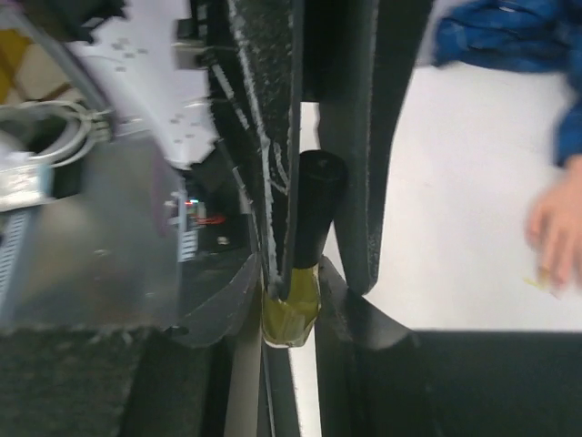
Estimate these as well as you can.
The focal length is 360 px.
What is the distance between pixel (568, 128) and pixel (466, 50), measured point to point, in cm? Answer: About 25.5 cm.
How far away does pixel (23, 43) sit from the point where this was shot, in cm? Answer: About 269.0 cm.
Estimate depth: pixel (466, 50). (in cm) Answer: About 69.5 cm.
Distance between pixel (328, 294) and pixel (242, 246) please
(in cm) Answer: About 49.6 cm.
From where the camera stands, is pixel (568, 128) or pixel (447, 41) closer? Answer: Pixel (568, 128).
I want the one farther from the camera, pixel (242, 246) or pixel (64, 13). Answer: Pixel (242, 246).
